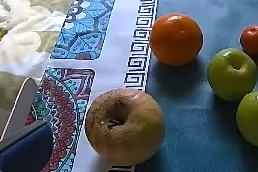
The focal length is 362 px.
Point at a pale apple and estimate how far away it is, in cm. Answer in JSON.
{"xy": [124, 125], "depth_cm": 31.1}
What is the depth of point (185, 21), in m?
0.41
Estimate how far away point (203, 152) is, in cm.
34.4
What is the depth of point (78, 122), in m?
0.38
